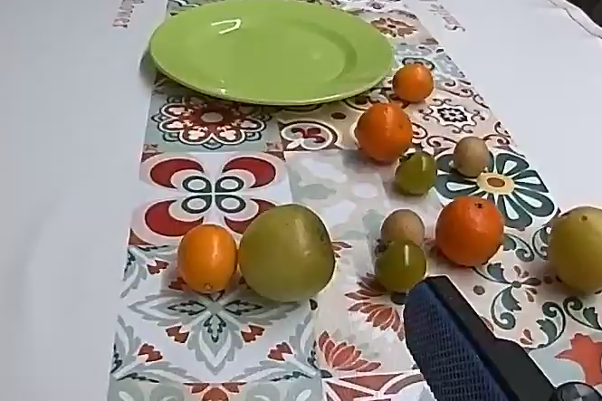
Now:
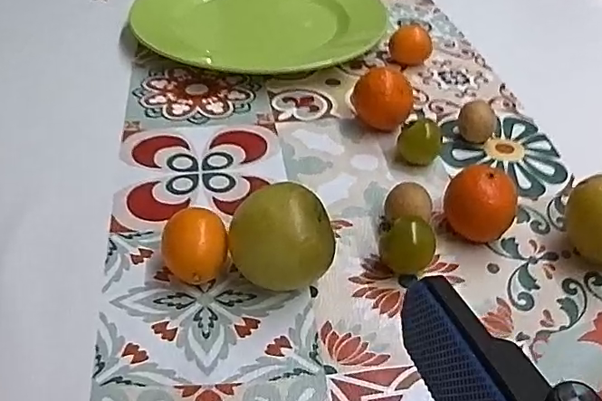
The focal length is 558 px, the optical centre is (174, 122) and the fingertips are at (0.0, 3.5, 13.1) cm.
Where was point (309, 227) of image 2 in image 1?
[312, 245]
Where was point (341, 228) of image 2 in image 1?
[341, 249]
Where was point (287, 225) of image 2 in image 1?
[292, 243]
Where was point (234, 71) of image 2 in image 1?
[246, 101]
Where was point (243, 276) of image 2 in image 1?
[251, 288]
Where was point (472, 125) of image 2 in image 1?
[466, 160]
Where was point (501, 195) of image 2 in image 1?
[488, 223]
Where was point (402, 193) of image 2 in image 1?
[398, 219]
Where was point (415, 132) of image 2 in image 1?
[413, 164]
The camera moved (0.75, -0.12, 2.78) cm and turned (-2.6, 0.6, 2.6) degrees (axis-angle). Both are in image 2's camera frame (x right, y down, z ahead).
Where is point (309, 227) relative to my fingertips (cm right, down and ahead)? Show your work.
In image 1: (312, 245)
Lens distortion: too large to triangulate
Estimated depth ≈ 23.1 cm
Right of the camera ≈ 5.7 cm
Down from the camera ≈ 4.5 cm
From the fingertips = (right, down, depth) - fingertips = (5.7, 4.5, 23.1) - (0.0, 3.5, 13.1) = (5.7, 1.0, 10.0) cm
Between the fingers? no
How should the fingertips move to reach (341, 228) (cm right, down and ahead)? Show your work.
In image 1: (341, 249)
Lens distortion: too large to triangulate
Estimated depth ≈ 27.9 cm
Right of the camera ≈ 8.7 cm
Down from the camera ≈ 5.6 cm
From the fingertips = (right, down, depth) - fingertips = (8.7, 5.6, 27.9) - (0.0, 3.5, 13.1) = (8.7, 2.1, 14.8) cm
Between the fingers? no
